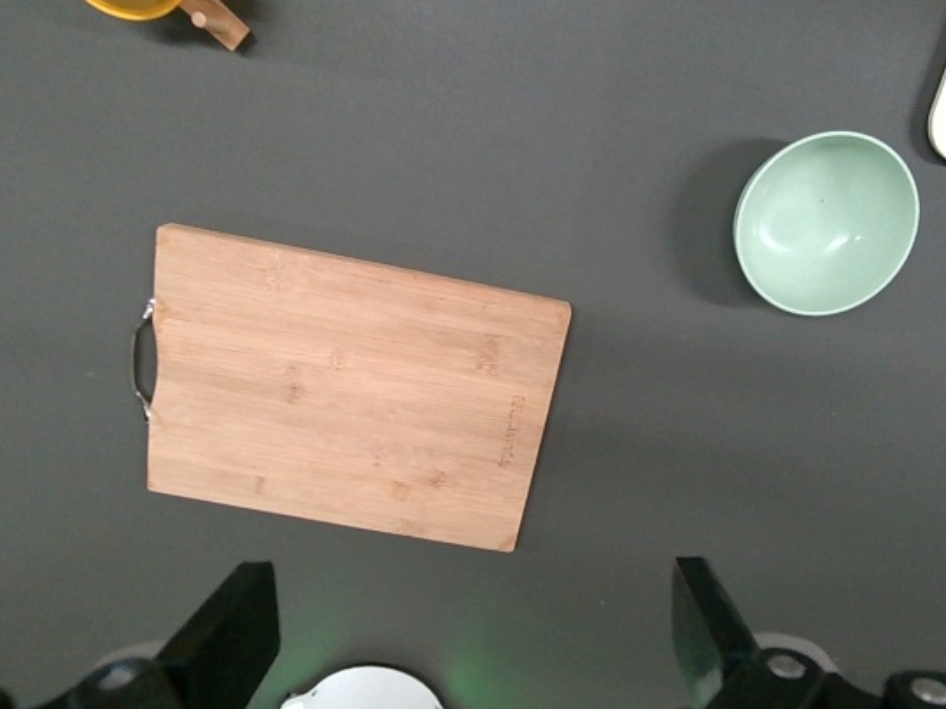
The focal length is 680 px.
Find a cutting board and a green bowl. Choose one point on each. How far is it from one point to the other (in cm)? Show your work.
Cutting board: at (333, 391), depth ≈ 56.6 cm
Green bowl: at (827, 212), depth ≈ 53.3 cm
Difference in the image plane ≈ 42.3 cm
Depth difference = 56.6 - 53.3 = 3.3 cm
Total distance = sqrt(difference in the image plane^2 + depth difference^2) = sqrt(42.3^2 + 3.3^2) = 42.4 cm
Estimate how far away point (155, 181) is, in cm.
52.1
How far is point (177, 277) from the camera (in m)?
0.533
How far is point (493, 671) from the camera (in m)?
0.677
